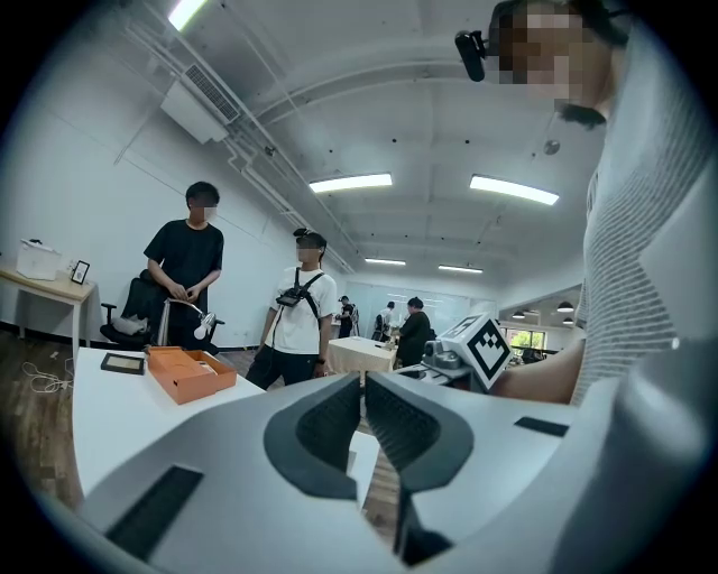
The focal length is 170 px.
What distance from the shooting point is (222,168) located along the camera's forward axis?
1.931m

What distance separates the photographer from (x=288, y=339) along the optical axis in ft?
3.241

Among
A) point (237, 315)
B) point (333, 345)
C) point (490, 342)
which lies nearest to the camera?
point (490, 342)

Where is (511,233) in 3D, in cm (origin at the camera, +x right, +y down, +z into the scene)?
(388.9, -133.9, 329.5)

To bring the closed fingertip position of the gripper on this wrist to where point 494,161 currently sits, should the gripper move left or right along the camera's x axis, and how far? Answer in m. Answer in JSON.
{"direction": "right", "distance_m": 2.107}

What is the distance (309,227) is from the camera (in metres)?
3.415

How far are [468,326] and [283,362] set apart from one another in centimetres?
109.4

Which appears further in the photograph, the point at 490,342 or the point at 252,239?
the point at 252,239

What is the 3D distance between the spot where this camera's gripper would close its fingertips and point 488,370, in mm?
143

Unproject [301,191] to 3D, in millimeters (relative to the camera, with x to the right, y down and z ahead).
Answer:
(-1219, -2062, 3255)

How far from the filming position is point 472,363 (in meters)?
0.147

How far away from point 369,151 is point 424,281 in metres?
4.210

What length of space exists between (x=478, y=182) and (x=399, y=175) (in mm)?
1596

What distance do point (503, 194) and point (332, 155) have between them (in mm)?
3235

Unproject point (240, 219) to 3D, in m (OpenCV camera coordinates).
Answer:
(-2.049, -1.180, 2.488)

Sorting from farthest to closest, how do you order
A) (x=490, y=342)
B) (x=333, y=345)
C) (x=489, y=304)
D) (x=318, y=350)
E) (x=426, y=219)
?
1. (x=489, y=304)
2. (x=426, y=219)
3. (x=333, y=345)
4. (x=318, y=350)
5. (x=490, y=342)

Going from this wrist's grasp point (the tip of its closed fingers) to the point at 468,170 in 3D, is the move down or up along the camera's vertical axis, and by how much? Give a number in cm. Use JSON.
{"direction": "up", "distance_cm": 198.8}

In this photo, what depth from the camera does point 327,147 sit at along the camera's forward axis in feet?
7.698

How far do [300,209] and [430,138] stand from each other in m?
2.878

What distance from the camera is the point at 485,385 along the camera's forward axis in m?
0.138

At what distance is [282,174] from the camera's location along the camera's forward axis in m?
2.504

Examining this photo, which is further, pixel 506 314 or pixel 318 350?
pixel 506 314

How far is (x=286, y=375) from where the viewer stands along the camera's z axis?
980mm

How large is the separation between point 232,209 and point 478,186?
11.849 ft

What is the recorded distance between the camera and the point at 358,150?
234.6cm

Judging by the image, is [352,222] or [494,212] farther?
[352,222]

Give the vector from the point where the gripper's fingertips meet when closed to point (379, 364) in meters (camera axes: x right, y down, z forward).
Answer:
(0.220, 0.764, 1.534)
